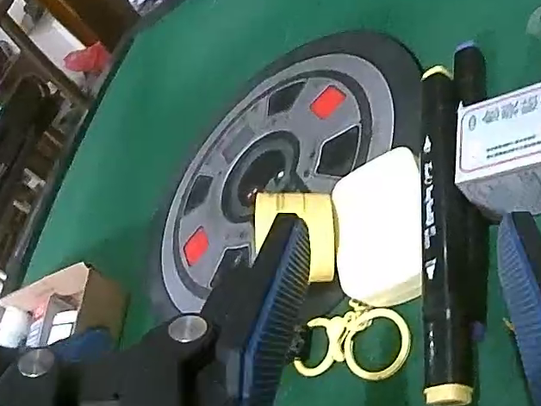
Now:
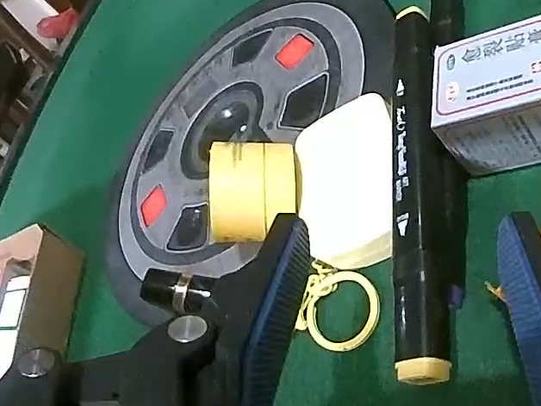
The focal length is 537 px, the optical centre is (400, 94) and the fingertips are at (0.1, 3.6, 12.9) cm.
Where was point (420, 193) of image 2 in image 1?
[446, 238]
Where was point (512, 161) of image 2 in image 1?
[527, 209]
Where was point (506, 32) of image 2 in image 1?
[522, 95]
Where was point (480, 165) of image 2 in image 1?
[498, 213]
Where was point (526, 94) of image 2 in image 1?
[539, 153]
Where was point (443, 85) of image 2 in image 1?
[466, 144]
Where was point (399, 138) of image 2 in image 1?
[427, 191]
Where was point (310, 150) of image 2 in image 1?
[345, 197]
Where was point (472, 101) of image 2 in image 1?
[491, 159]
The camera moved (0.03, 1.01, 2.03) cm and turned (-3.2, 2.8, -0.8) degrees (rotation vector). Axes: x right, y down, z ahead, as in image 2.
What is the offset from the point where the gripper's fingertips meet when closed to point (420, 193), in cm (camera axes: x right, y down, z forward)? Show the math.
Match in image 1: (446, 238)
Lens distortion: too large to triangulate
Depth by eye ≈ 16.0 cm
Right of the camera = (x - centre x) * depth / focal length = (420 - 400) * 16.0 / 537 = 0.6 cm
Down from the camera = (y - centre y) * depth / focal length = (193 - 94) * 16.0 / 537 = 2.9 cm
Offset = (right, down, depth) - fingertips = (0.6, 2.9, 16.0) - (0.1, 3.6, 12.9) = (0.5, -0.7, 3.1) cm
Is that point where the fingertips would close? no
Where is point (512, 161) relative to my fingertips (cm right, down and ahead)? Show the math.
Match in image 1: (527, 209)
Lens distortion: too large to triangulate
Depth by eye ≈ 17.4 cm
Right of the camera = (x - centre x) * depth / focal length = (512 - 400) * 17.4 / 537 = 3.6 cm
Down from the camera = (y - centre y) * depth / focal length = (161 - 94) * 17.4 / 537 = 2.2 cm
Offset = (right, down, depth) - fingertips = (3.6, 2.2, 17.4) - (0.1, 3.6, 12.9) = (3.5, -1.4, 4.5) cm
Is that point where the fingertips would close? no
